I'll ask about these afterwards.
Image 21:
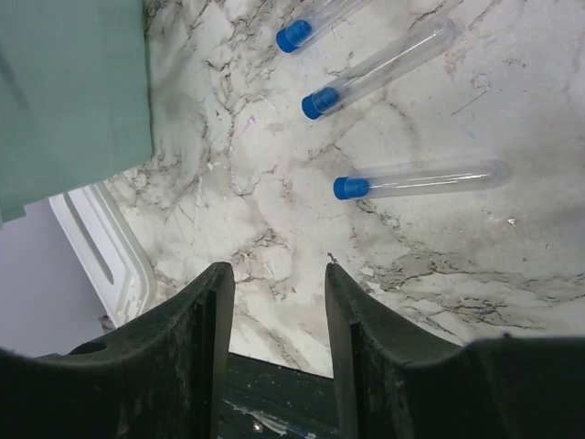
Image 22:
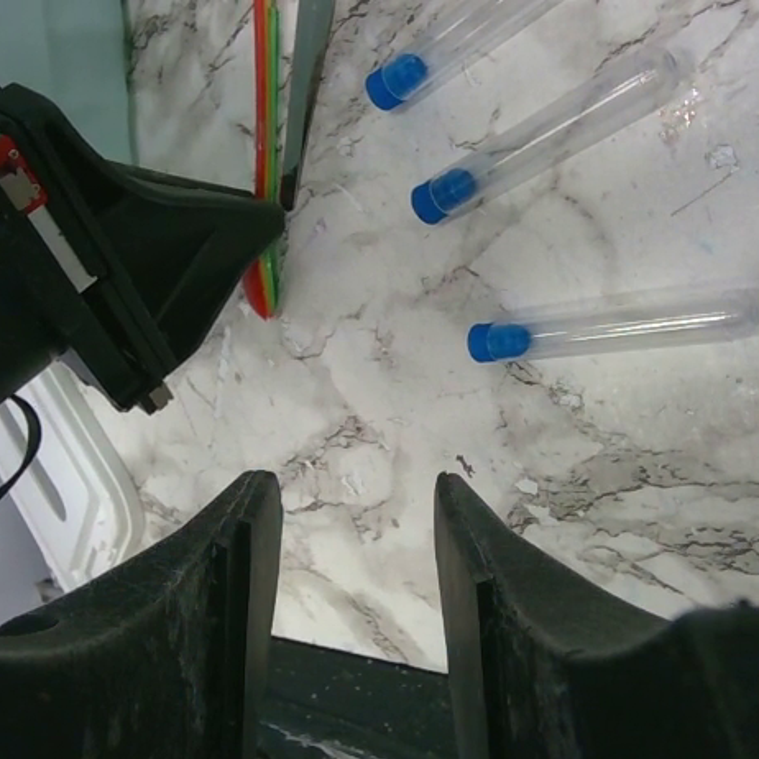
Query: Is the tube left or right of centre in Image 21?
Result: right
